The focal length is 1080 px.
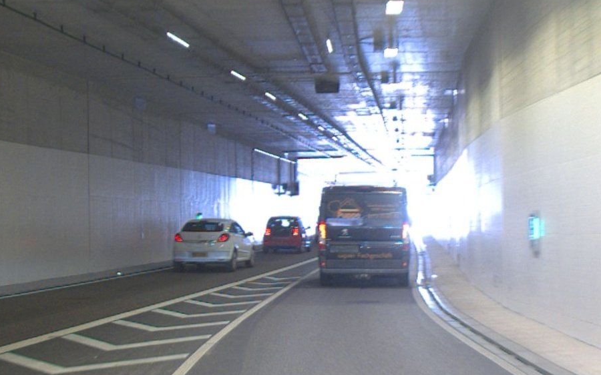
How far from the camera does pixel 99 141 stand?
3028 centimetres

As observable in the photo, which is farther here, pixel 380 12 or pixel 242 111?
pixel 242 111

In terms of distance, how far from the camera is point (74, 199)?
28.2 m

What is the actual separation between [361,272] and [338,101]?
1314 cm

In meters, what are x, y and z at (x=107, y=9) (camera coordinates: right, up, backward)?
(-3.23, 2.88, -18.82)

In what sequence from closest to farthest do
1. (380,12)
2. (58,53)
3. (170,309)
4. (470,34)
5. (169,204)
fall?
(170,309) → (380,12) → (470,34) → (58,53) → (169,204)

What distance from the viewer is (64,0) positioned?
18635mm

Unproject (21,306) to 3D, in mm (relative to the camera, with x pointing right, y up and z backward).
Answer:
(-4819, -1979, -19348)

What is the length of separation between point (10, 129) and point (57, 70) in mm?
3159

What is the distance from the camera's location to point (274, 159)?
60.1 meters

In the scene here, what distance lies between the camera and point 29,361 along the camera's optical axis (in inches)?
470

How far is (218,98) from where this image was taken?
111ft

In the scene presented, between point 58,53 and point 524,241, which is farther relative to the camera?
point 58,53

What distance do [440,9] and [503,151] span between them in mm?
3116

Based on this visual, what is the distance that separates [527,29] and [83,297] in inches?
404

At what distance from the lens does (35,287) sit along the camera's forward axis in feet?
78.2

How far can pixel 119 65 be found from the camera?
26.3 meters

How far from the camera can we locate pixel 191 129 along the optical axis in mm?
40651

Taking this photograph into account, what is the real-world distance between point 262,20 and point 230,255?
33.8 ft

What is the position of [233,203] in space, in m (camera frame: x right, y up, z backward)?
(-2.89, -0.67, -47.55)

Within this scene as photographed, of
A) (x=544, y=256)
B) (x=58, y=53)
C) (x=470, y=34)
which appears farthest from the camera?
(x=58, y=53)

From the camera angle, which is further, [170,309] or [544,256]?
[170,309]

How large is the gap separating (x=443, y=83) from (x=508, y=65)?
43.0 feet
